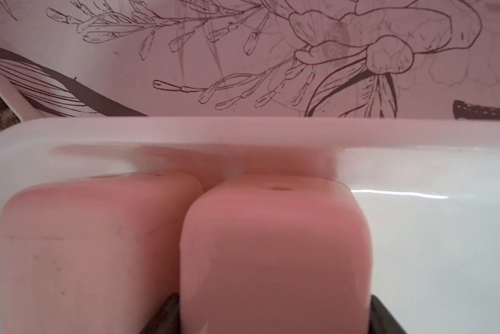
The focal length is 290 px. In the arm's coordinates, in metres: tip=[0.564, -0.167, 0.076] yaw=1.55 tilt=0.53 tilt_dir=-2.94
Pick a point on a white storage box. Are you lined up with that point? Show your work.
White storage box: at (186, 132)
Where the gripper would land: (273, 310)
Gap right in the picture ~ -0.024 m
Gap up in the picture ~ 0.055 m
Picture right, in the arm's axes = (cos(yaw), sin(yaw)) = (cos(1.55), sin(1.55)) = (0.021, 1.000)
Picture up, in the arm's axes = (-sin(yaw), cos(yaw)) = (-1.000, 0.021)
Move = gap right * picture right + gap up * picture up = -0.024 * (0.021, 1.000) + 0.055 * (-1.000, 0.021) = (-0.056, -0.023) m
Target = tip + move = (0.564, -0.167) + (-0.056, -0.023) = (0.508, -0.190) m
Distance to move = sqrt((-0.056)**2 + (-0.023)**2) = 0.061 m
Lined up (within 0.02 m)? 0.061 >= 0.02, so no
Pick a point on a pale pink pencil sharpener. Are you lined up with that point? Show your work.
Pale pink pencil sharpener: at (276, 251)
Where the gripper would land: (273, 310)
Gap right in the picture ~ 0.004 m
Gap up in the picture ~ 0.025 m
Picture right, in the arm's axes = (cos(yaw), sin(yaw)) = (cos(1.55), sin(1.55)) = (0.021, 1.000)
Picture up, in the arm's axes = (-sin(yaw), cos(yaw)) = (-1.000, 0.021)
Move = gap right * picture right + gap up * picture up = 0.004 * (0.021, 1.000) + 0.025 * (-1.000, 0.021) = (-0.025, 0.005) m
Target = tip + move = (0.564, -0.167) + (-0.025, 0.005) = (0.539, -0.162) m
Distance to move = sqrt((-0.025)**2 + 0.005**2) = 0.025 m
Lined up (within 0.02 m)? 0.025 >= 0.02, so no
